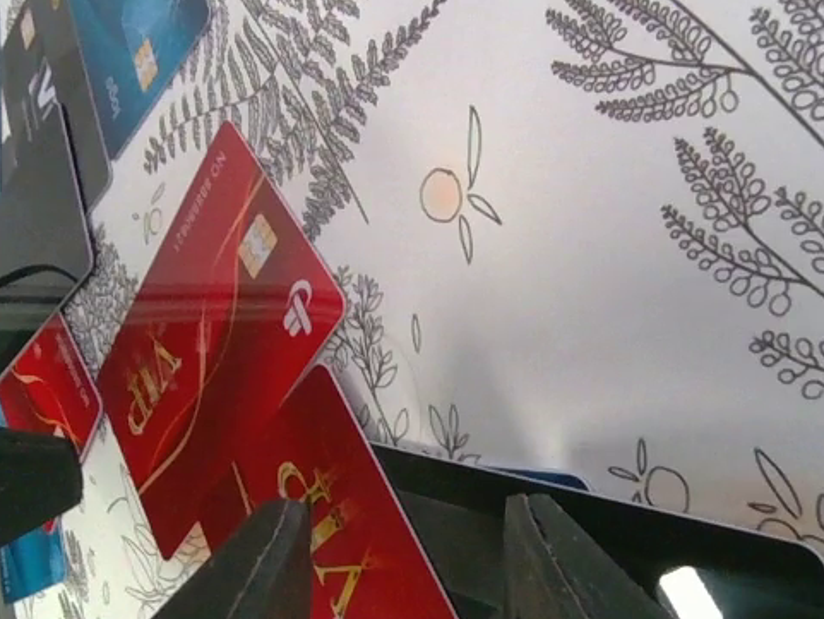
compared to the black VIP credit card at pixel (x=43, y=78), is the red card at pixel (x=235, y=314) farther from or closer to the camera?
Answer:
Closer
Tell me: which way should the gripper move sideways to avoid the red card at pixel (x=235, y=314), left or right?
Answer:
Right
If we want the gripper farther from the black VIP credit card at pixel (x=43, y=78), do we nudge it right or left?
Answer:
Right
